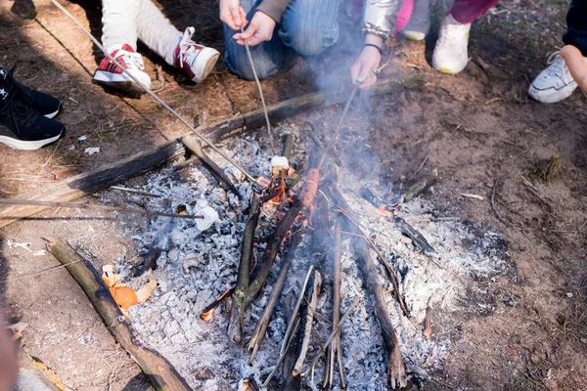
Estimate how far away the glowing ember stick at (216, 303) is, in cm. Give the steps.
Endpoints: (232, 287), (203, 320)
True size ~ 24.2 cm
Size in the image = sqrt((232 - 203)**2 + (320 - 287)**2) = 44 px
Focal length ~ 430 px
Depth = focal length * true size / size in the image = 430 * 24.2 / 44 = 236.5 cm
